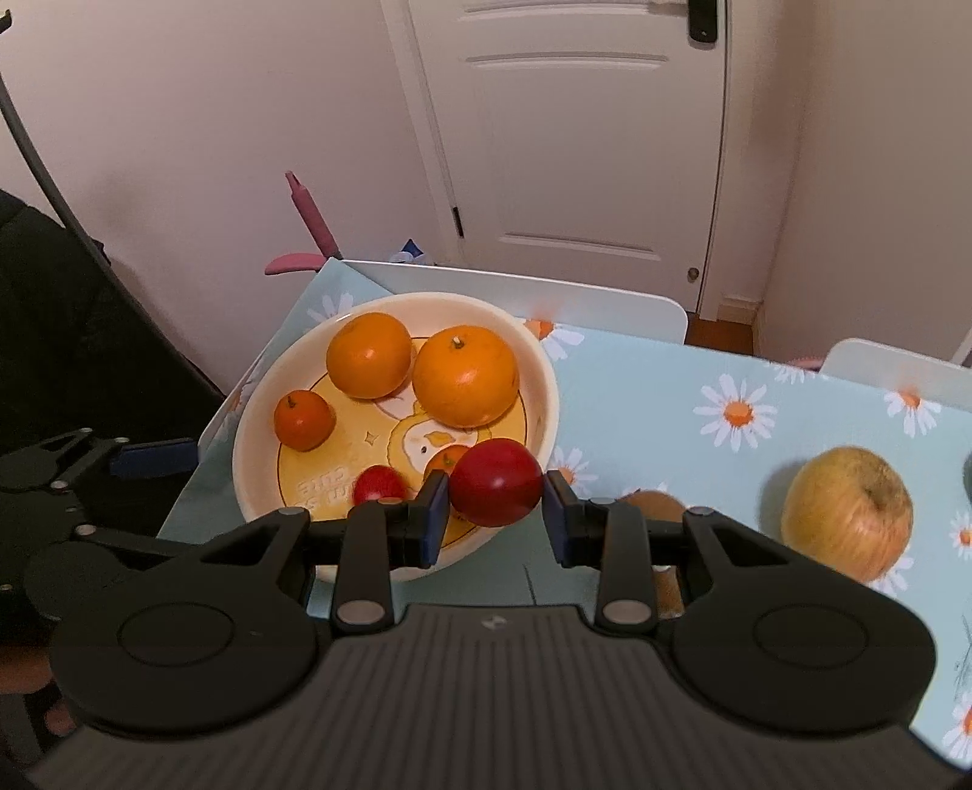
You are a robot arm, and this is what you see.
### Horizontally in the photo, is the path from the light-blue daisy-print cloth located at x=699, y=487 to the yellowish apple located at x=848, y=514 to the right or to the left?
right

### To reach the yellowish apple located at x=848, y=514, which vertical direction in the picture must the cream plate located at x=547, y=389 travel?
down

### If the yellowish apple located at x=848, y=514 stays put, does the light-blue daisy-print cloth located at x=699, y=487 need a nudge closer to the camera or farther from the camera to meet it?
closer

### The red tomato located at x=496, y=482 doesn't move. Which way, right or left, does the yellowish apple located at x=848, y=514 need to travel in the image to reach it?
left

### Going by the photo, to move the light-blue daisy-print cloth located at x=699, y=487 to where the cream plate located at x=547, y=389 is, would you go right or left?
left

